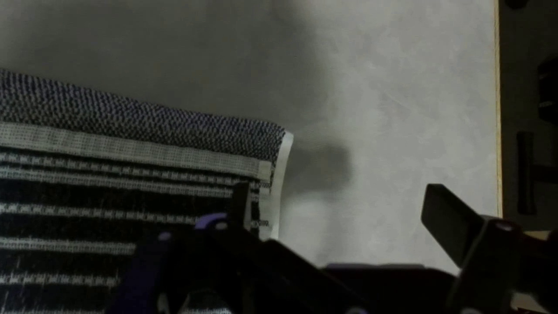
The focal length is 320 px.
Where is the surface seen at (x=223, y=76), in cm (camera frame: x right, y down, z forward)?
(-4.2, -6.2, 24.2)

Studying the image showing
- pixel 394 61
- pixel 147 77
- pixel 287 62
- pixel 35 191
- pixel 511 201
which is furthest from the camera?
pixel 511 201

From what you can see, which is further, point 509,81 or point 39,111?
point 509,81

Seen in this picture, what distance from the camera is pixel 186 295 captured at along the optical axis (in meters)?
0.114

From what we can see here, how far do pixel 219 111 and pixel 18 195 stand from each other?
0.418 feet

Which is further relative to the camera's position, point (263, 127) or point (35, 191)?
point (263, 127)

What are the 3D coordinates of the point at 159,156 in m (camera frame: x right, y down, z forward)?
(-0.074, -0.001, 0.198)

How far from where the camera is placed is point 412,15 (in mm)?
330

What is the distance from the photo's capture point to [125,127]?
19.3cm

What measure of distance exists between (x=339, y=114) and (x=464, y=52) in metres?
0.186

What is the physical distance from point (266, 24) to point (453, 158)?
0.724 feet

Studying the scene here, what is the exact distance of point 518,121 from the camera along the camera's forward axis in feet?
5.133

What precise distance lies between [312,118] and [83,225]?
0.576 feet

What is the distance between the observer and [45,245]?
0.558 ft

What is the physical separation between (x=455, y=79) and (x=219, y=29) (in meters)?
0.250

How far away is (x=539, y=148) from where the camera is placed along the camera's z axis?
1.589 meters

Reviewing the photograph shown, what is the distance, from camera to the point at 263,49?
259 millimetres

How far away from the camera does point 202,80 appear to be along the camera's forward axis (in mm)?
235

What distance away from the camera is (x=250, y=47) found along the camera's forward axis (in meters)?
0.255

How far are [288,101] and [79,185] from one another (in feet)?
0.510

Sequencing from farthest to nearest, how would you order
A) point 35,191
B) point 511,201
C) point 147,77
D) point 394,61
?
point 511,201 > point 394,61 > point 147,77 > point 35,191

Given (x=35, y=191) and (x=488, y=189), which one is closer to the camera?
(x=35, y=191)

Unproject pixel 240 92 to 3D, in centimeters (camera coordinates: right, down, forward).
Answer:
(-2.9, -5.0, 24.5)
